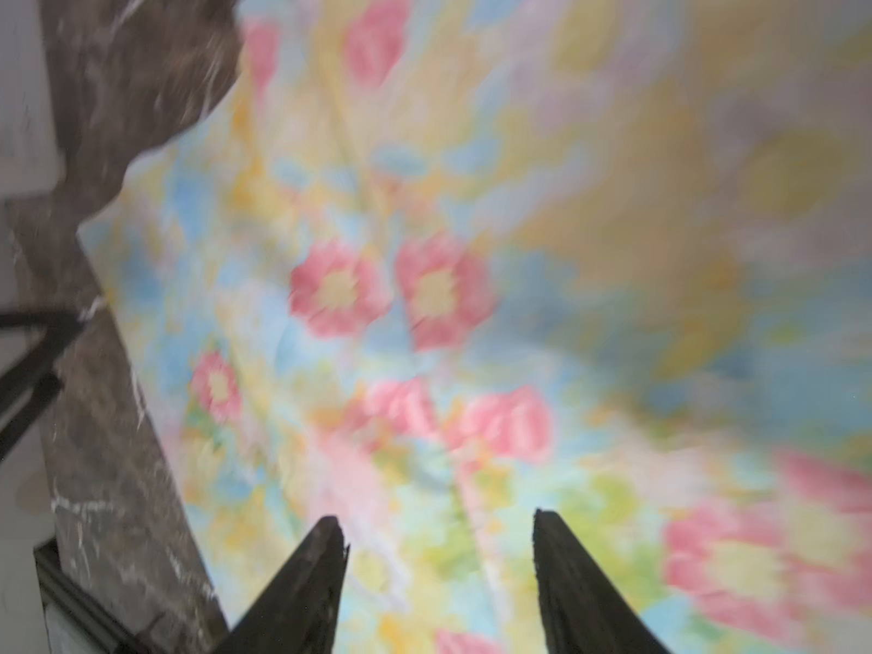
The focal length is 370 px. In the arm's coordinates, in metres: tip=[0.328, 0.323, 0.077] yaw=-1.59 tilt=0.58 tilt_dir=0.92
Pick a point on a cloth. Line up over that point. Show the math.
Cloth: at (525, 255)
Spot straight below the gripper: (512, 438)
Offset right in the picture ≈ 0.004 m
Offset up in the picture ≈ 0.070 m
Picture right, in the arm's axes = (cos(yaw), sin(yaw)) = (cos(-1.59), sin(-1.59)) = (-0.019, -1.000)
Picture up, in the arm's axes = (-sin(yaw), cos(yaw)) = (1.000, -0.019)
Move = offset right · picture right + offset up · picture up = 0.004 · (-0.019, -1.000) + 0.070 · (1.000, -0.019) = (0.070, -0.005) m
Goal = tip + move = (0.328, 0.323) + (0.070, -0.005) = (0.398, 0.318) m
Length of the move = √(0.070² + (-0.005)²) = 0.070 m
Already lined up (within 0.02 m)? 0.070 ≥ 0.02, so no
